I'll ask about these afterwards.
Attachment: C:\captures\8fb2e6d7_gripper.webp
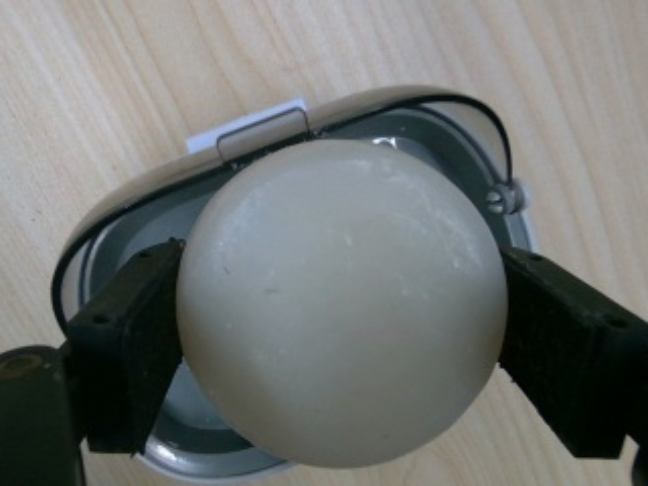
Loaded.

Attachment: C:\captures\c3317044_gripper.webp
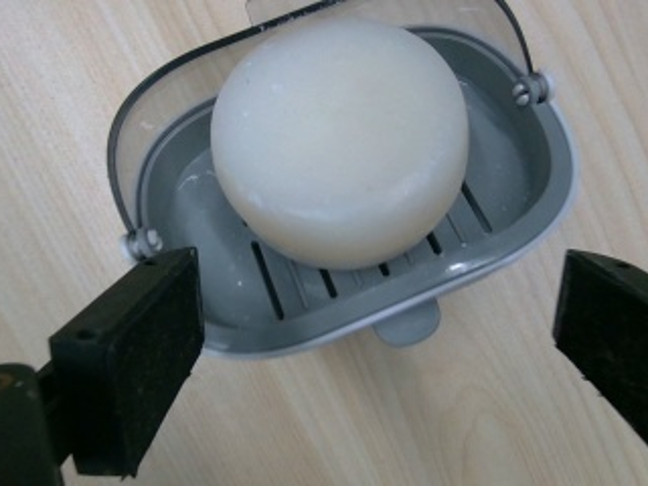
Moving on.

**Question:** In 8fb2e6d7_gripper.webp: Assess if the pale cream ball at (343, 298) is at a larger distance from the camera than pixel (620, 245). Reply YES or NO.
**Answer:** NO

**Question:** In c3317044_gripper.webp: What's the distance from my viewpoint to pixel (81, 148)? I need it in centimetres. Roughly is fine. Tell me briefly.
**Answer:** The camera is separated from pixel (81, 148) by 16 centimetres.

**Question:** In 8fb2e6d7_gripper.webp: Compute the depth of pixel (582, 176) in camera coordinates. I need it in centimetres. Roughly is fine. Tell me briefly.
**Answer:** Pixel (582, 176) lies at roughly 18 centimetres from the camera.

